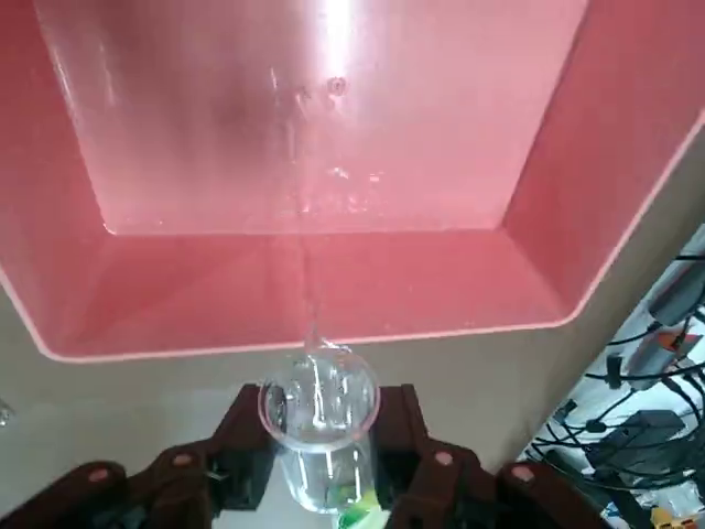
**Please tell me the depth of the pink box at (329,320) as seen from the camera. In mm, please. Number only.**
268

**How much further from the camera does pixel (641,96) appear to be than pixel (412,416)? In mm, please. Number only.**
104

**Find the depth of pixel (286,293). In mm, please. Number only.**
279

